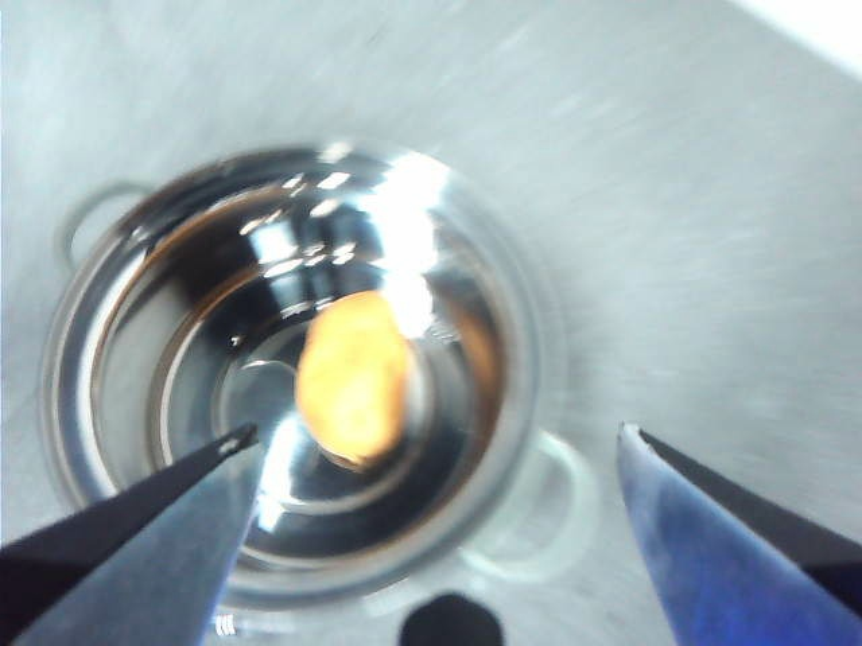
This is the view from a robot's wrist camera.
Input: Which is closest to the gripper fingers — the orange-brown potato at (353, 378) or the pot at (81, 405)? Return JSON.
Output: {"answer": "orange-brown potato"}
